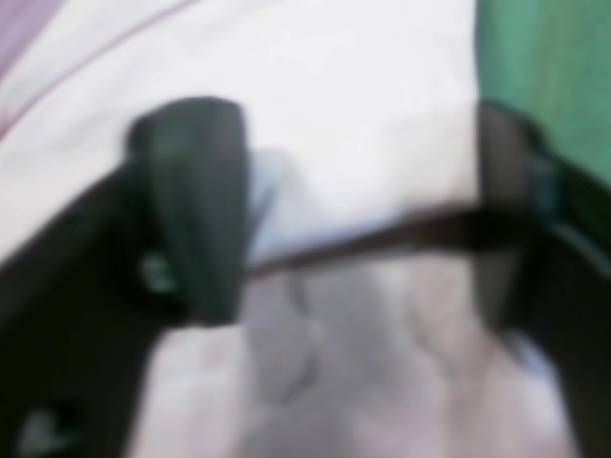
- How far away does pixel (174,419) sit from the point where this was shot? [millimeters]
- 106 mm
- How far away does pixel (378,8) sit from the point where this was shot? [millimeters]
- 115 mm
- How far away does pixel (587,334) sit from the point where this was shot? [millimeters]
- 72 mm
- How far away does pixel (402,218) sit from the point where this was shot? [millimeters]
- 103 mm
- How far away does pixel (487,196) sit from the point where this was shot? [millimeters]
- 95 mm
- How far away does pixel (584,379) sit from the point where this was shot? [millimeters]
- 75 mm
